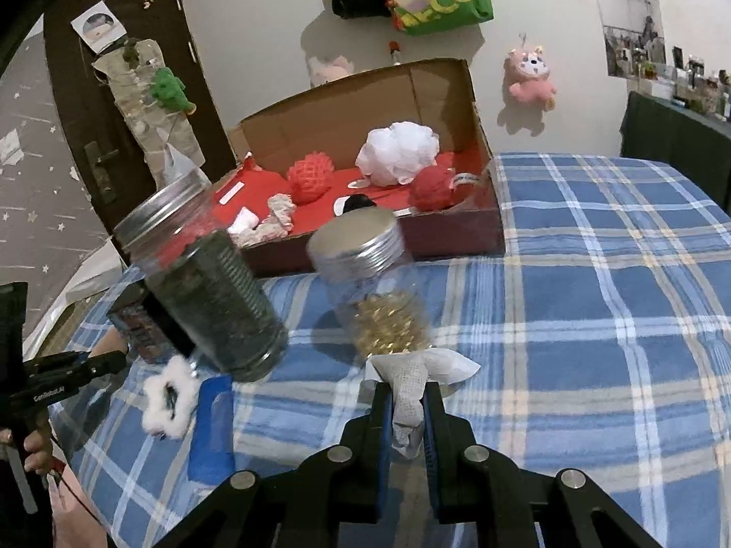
Query: To shift the view from the red yarn ball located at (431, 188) toward the red knitted toy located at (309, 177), should the camera pan left or right?
Result: left
Query: If the red yarn ball were put where the metal lid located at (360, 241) is and the metal lid where the red yarn ball is, would the metal lid be moving away from the camera?
Result: yes
Query: If a divider is placed between the red knitted toy and the red yarn ball, on which side of it in the image does the red yarn ball end up, left or right?
Result: right
